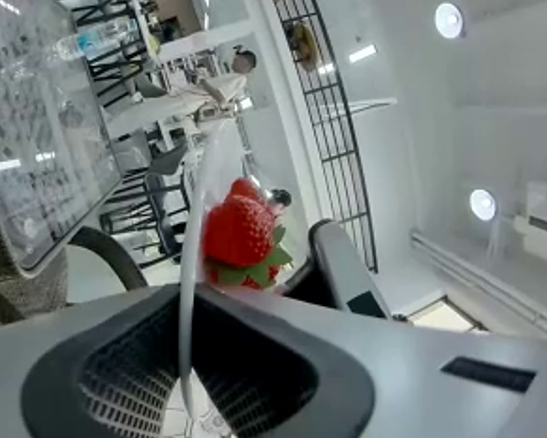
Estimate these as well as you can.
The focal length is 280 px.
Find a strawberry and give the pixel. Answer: <237, 232>
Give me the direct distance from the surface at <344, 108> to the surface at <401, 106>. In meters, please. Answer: 1.46
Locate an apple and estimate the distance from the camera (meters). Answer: no apple in this image
